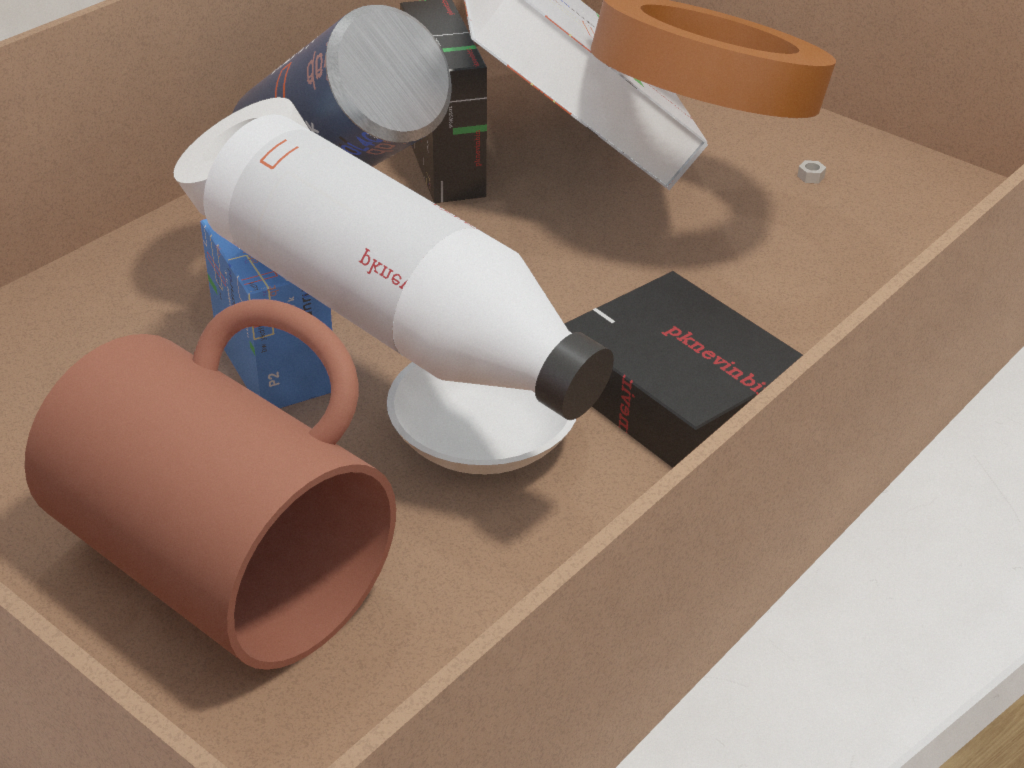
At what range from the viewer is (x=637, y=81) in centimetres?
71.5

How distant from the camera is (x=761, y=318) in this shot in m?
0.710

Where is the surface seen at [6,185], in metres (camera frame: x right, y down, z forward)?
(-0.238, -0.093, 0.697)

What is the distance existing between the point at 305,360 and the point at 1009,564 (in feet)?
0.996

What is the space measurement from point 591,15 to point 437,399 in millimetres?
287

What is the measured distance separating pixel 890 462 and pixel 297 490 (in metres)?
0.256

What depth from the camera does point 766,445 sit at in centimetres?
49.1

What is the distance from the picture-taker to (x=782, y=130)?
852mm

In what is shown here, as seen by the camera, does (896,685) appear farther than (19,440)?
No

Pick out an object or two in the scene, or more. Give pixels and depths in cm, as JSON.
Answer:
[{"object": "can", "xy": [365, 83], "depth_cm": 67.5}, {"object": "bottle", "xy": [398, 266], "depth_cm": 54.9}]

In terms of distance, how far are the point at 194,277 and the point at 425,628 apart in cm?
25.8

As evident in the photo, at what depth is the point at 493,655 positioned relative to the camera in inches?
15.67

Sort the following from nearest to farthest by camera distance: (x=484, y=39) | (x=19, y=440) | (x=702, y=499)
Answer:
(x=702, y=499), (x=19, y=440), (x=484, y=39)

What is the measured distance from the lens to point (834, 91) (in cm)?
86.2

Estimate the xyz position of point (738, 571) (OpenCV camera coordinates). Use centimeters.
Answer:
(8.0, 6.6, 52.2)

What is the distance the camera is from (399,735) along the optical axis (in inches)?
14.78

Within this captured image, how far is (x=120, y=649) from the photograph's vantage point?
544mm
